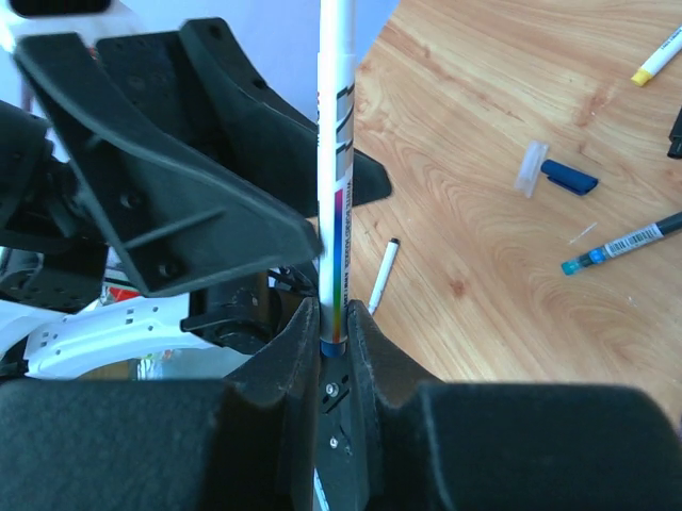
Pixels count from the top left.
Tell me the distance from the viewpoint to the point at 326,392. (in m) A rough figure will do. Estimated at 0.43 m.
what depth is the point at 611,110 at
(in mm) The point at 611,110 sits about 293 mm away.
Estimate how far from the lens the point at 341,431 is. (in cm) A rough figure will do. The point at 341,431 sits about 41 cm away.
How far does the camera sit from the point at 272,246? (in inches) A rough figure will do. Close to 5 in.
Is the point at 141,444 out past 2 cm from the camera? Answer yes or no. yes
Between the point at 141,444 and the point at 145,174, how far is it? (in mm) It's about 137 mm.
